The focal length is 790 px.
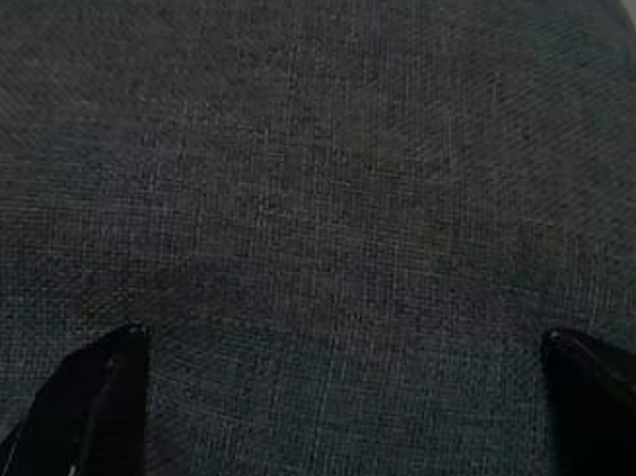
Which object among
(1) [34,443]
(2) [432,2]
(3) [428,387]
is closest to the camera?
(1) [34,443]

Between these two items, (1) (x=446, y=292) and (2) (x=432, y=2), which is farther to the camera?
(2) (x=432, y=2)

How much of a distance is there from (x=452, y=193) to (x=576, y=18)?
60 millimetres

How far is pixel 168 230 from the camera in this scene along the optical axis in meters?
0.110

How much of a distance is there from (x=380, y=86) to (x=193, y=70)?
0.030 meters

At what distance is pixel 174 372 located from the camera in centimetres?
10.5

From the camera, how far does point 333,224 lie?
11.2 centimetres

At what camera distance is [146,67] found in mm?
127

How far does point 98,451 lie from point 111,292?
2.9cm

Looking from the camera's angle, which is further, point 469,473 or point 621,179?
point 621,179

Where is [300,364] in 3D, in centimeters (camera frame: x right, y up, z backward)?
(-0.2, -1.7, -10.4)

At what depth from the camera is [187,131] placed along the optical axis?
120 millimetres

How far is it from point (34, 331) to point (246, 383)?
0.099ft

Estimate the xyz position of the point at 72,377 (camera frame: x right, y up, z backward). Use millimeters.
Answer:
(-29, -17, -92)

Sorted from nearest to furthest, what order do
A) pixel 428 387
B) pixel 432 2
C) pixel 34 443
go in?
pixel 34 443 → pixel 428 387 → pixel 432 2

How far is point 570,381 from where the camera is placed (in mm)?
103

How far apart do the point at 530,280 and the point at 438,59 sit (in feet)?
0.152

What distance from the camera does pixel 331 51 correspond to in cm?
13.1

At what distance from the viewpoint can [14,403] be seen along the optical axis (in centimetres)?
10.5

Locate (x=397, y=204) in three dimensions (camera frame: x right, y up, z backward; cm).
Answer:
(1.2, 0.5, -11.6)

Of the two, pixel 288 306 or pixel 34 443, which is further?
pixel 288 306

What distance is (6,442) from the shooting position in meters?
0.081
